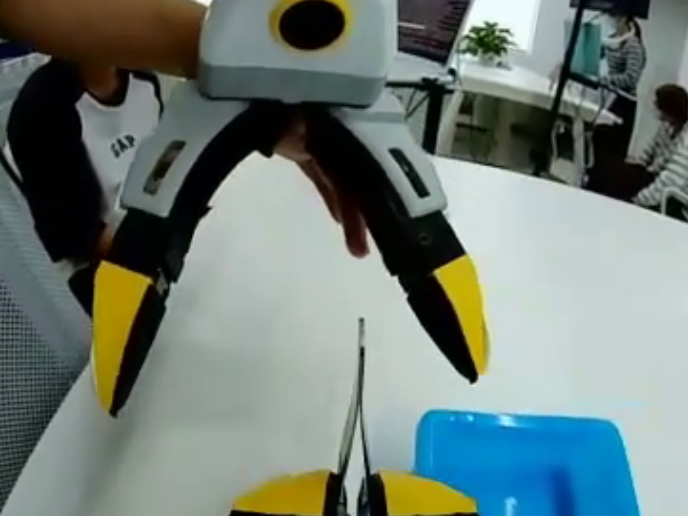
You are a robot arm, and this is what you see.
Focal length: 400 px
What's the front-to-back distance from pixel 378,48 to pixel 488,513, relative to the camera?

0.044m

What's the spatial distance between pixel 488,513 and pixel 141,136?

0.832m

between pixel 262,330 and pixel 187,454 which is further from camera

Pixel 262,330

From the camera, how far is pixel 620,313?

0.349m

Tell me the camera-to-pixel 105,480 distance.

0.182m

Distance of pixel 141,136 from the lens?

0.724m

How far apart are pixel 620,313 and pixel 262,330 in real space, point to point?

0.357m

